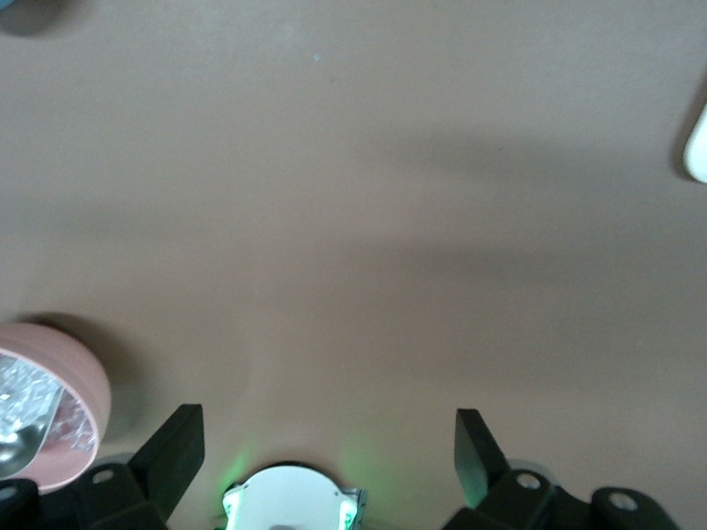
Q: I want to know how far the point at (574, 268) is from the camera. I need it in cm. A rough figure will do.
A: Depth: 46 centimeters.
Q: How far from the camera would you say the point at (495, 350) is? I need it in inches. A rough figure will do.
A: The camera is 20 inches from the point at (495, 350).
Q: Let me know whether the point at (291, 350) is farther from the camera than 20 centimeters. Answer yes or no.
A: yes
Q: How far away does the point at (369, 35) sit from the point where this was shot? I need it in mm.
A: Roughly 370 millimeters from the viewpoint.
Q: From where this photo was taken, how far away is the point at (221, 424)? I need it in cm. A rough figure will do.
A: About 55 centimeters from the camera.
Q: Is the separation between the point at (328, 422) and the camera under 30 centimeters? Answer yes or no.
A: no
